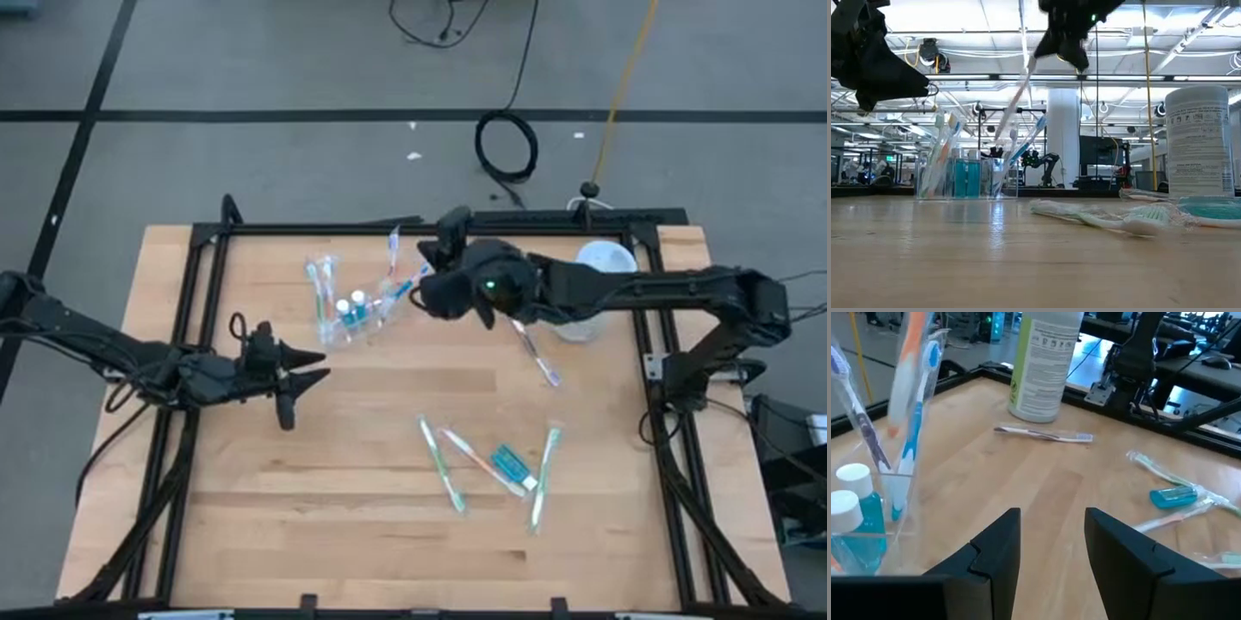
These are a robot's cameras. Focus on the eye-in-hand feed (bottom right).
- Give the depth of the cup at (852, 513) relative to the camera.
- 17.9 cm.
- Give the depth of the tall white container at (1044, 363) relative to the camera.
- 49.4 cm.
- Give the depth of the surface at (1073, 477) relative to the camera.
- 42.9 cm.
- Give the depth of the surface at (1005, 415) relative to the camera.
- 55.8 cm.
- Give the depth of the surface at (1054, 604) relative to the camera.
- 25.1 cm.
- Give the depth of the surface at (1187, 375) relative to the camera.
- 102.8 cm.
